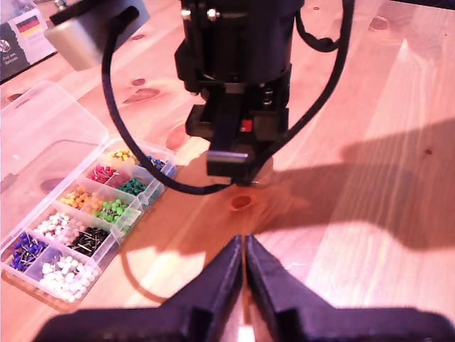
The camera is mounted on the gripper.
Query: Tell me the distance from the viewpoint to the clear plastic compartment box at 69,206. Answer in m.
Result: about 0.233 m
